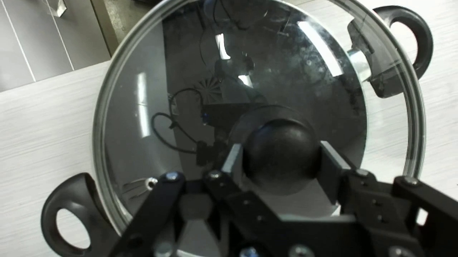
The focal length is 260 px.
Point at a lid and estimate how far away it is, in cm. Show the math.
Position in the image: (218, 59)
Edges: (94, 124), (411, 66)
Apparent size = √((411 − 94)² + (124 − 66)²) = 322 px
Real size ≈ 24.4 cm
Depth = focal length × real size ÷ apparent size = 260 × 24.4 ÷ 322 = 19.7 cm
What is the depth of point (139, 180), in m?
0.200
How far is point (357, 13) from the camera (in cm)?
19.9
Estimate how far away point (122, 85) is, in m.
0.192
